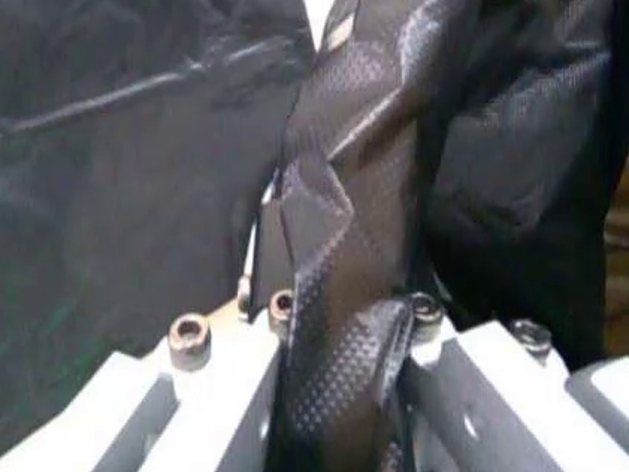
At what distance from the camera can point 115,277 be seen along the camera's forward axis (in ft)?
0.90

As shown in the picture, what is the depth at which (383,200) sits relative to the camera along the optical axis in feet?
0.31

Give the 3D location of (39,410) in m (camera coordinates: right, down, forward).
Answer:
(-0.149, 0.071, 0.257)

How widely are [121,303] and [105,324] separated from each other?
1.2cm

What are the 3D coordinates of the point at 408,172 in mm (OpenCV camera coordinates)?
(19, -10, 98)

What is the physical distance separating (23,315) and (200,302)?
0.10 m

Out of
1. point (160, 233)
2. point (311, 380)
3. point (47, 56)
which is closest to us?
point (311, 380)

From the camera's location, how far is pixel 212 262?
12.29 inches

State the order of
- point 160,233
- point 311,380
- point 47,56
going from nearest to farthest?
point 311,380 → point 47,56 → point 160,233

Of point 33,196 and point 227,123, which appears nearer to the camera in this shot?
point 33,196

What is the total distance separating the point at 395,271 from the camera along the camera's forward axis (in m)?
0.09

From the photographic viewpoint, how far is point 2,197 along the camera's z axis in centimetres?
23.3

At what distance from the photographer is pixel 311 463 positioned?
90mm

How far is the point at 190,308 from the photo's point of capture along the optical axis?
0.31 meters

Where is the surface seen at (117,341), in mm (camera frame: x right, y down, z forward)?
(-116, 46, 281)

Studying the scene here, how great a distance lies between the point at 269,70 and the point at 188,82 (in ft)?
0.19

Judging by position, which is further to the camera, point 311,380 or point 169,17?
point 169,17

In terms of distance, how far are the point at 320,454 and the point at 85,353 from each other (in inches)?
8.76

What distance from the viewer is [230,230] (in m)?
0.32

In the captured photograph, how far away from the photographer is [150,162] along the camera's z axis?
0.28 m

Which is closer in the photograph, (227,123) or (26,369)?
(26,369)

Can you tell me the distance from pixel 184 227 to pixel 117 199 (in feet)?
0.14

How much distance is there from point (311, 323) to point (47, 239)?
0.21 m
